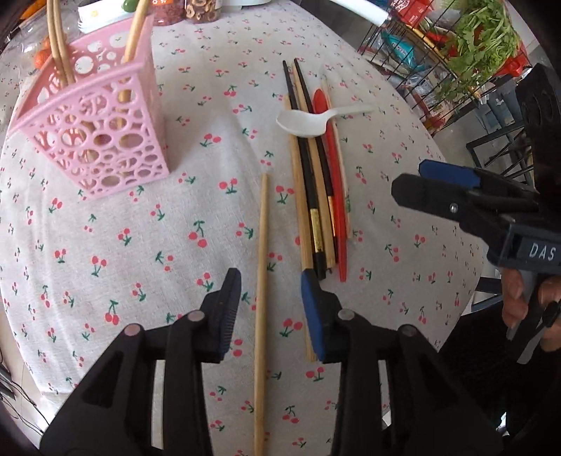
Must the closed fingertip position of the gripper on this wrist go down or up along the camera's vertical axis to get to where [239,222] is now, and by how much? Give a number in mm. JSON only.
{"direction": "up", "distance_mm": 34}

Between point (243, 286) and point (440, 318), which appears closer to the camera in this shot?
point (243, 286)

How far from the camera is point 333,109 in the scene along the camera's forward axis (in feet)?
0.598

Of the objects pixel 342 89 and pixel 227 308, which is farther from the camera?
pixel 342 89

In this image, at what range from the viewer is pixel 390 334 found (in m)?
0.068

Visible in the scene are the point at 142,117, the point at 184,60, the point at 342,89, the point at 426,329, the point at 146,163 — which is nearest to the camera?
the point at 142,117

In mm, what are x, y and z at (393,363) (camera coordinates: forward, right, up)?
(58, 46, -53)

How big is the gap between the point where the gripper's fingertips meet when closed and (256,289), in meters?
0.017

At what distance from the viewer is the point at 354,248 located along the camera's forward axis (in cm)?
16.4

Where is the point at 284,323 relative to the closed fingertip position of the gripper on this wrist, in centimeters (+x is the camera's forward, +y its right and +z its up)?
(0.6, 0.9, -3.6)

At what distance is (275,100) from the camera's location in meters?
0.192

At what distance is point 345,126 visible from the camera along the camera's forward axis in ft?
0.670

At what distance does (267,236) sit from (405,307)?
14.3 centimetres

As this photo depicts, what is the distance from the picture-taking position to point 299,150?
0.176m

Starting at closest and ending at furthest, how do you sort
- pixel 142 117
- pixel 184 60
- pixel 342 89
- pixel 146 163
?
pixel 142 117 → pixel 146 163 → pixel 184 60 → pixel 342 89

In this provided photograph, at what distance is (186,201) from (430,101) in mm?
510

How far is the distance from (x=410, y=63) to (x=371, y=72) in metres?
0.165

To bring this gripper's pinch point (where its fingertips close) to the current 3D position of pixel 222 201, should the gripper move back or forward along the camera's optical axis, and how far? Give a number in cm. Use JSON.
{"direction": "forward", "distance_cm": 2.1}

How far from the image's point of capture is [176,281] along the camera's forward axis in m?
0.128

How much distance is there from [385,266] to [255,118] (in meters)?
0.174

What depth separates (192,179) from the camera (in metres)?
0.149

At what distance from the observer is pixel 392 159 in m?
0.208

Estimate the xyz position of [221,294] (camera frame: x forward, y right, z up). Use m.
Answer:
(0.093, -0.023, -0.034)

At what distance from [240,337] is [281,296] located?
4.0cm

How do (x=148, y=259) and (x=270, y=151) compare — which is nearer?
(x=148, y=259)

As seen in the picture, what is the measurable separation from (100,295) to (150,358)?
0.087 m

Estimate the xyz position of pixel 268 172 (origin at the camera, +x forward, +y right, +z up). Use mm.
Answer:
(166, -2, 38)
